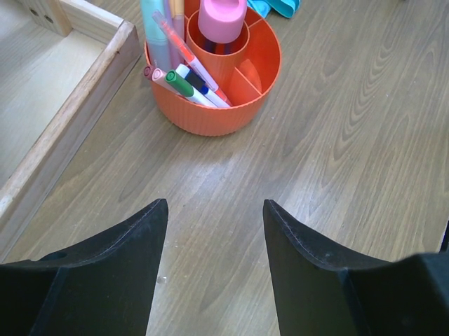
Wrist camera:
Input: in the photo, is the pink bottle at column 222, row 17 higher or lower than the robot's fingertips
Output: The pink bottle at column 222, row 17 is higher in the photo.
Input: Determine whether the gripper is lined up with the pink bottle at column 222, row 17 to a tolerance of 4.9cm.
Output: Yes.
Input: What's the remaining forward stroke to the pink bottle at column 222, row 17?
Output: I'd say 175mm.
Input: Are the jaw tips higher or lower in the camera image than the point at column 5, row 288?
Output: In the camera image, the jaw tips appear higher than the point at column 5, row 288.
